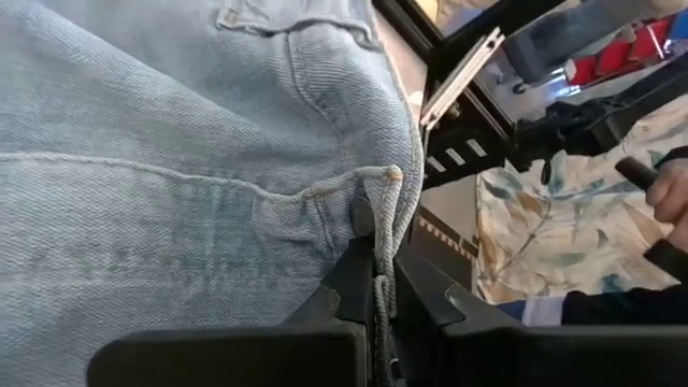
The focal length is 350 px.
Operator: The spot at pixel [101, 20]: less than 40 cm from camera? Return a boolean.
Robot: True
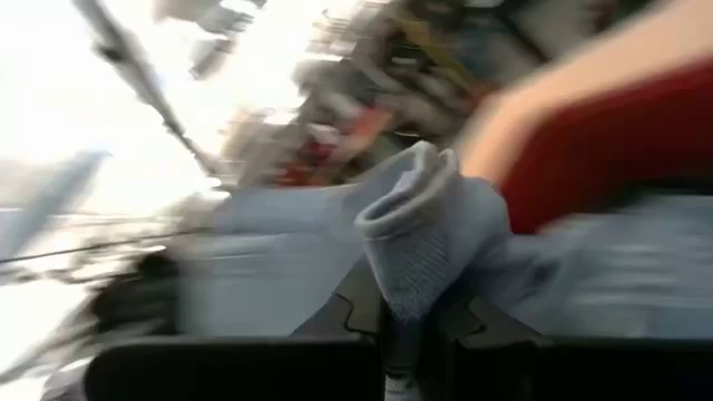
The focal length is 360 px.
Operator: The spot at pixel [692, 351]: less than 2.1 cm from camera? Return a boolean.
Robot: False
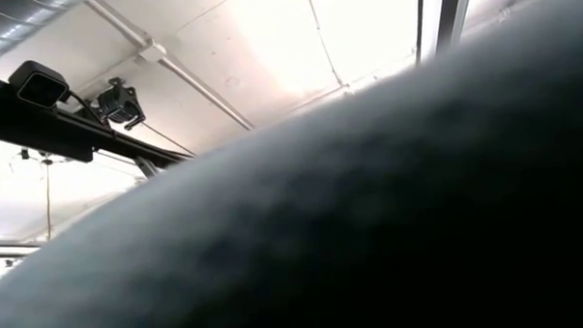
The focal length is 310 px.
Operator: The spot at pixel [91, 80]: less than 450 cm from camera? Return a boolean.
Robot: True
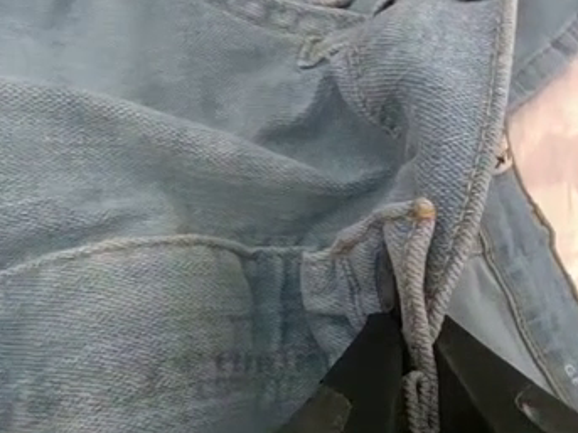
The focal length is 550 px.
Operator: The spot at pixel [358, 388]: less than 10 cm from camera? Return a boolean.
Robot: True
